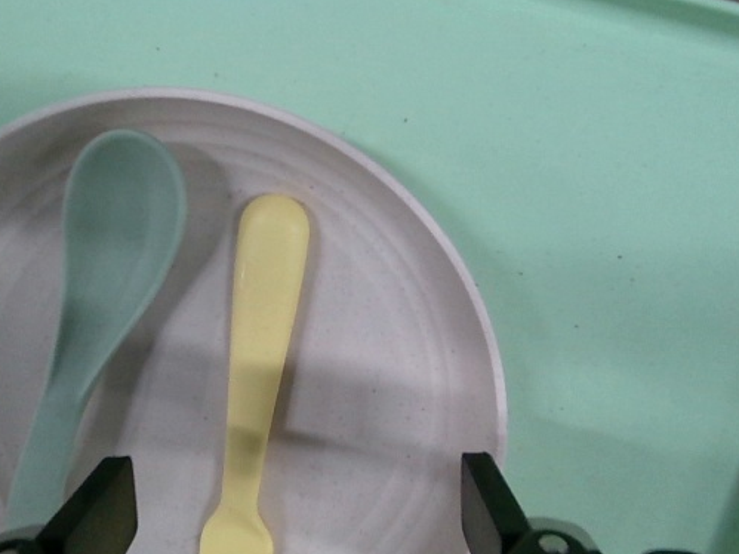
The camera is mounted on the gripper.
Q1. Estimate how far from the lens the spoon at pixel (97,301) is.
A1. 17.4 centimeters

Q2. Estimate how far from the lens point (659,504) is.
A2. 19.9 centimeters

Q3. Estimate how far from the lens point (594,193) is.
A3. 18.2 centimeters

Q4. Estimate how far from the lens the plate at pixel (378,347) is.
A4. 18.9 centimeters

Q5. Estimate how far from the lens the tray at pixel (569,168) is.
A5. 18.1 centimeters

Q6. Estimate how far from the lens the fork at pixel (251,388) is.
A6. 18.4 centimeters

